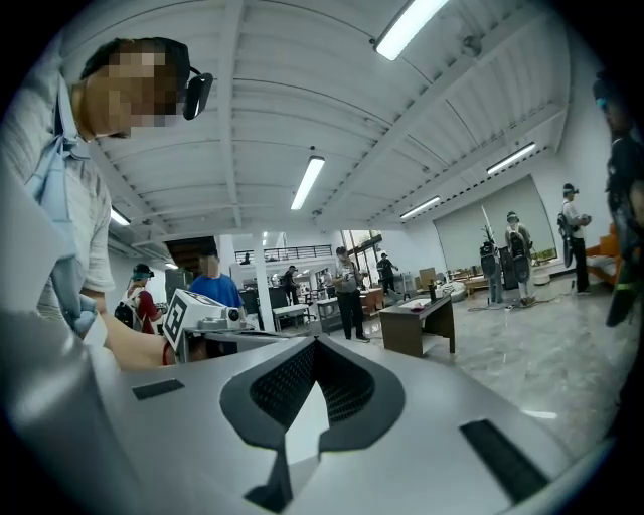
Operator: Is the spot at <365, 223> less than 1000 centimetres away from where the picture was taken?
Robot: yes
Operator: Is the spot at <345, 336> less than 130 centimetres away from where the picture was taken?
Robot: no
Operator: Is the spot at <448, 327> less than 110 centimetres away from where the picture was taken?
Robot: no
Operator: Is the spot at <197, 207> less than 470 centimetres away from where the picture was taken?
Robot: yes
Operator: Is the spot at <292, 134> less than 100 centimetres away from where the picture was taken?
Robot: no
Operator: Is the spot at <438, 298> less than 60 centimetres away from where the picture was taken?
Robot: no
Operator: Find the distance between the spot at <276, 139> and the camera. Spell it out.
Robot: one hundred fifty-four centimetres
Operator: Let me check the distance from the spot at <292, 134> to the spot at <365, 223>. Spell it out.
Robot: three hundred fifty-two centimetres
